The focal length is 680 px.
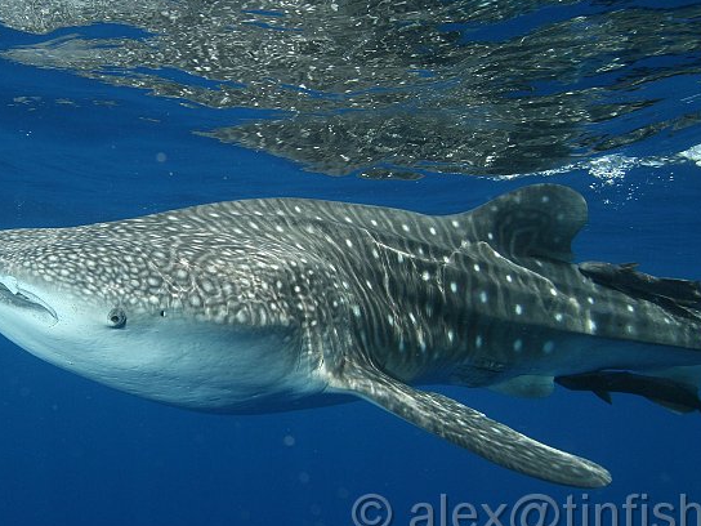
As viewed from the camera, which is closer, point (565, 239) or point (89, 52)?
point (565, 239)

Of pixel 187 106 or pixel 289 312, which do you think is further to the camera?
pixel 187 106

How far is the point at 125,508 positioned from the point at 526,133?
71.3m

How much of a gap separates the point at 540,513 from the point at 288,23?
25.0ft

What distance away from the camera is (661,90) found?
12303mm

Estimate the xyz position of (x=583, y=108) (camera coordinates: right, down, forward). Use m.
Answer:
(4.61, -3.05, 13.36)

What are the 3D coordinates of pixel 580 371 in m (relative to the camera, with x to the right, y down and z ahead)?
(2.42, 1.15, 7.09)

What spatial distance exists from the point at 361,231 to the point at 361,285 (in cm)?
73

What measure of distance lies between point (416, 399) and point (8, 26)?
1027 cm

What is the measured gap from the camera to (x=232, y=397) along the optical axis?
188 inches

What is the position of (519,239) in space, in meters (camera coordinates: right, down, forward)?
(1.77, -0.25, 7.06)

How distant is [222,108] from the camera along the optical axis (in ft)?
48.1

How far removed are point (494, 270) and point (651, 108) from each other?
8.49 metres

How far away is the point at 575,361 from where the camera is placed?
694cm

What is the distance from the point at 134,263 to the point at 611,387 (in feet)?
16.4

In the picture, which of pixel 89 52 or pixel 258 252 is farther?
pixel 89 52

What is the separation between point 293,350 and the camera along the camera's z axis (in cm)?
472

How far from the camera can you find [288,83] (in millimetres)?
12820

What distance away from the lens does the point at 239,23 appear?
1039cm

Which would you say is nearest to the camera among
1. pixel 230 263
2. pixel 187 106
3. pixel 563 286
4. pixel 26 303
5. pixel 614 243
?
pixel 26 303

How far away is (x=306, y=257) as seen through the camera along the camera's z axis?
533 centimetres

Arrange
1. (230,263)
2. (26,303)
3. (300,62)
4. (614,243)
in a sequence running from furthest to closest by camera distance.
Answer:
1. (614,243)
2. (300,62)
3. (230,263)
4. (26,303)

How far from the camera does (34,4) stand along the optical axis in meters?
10.3
